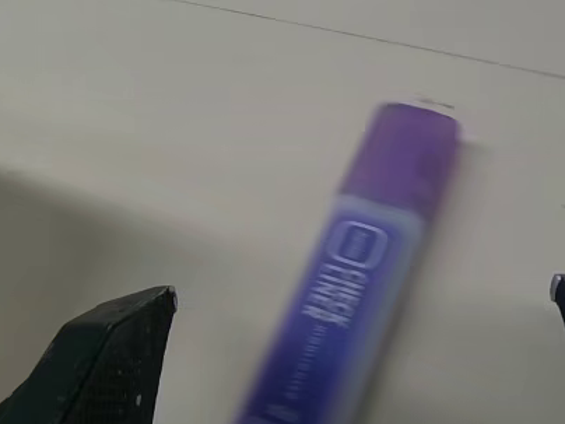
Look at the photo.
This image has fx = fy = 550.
Find the depth of pixel 337,262.

About 138 mm

Judging by depth only, is pixel 125,210 nearer to the viewer than the purple marker at 343,307? Yes or no?

No

the depth at pixel 459,253?

About 145 mm

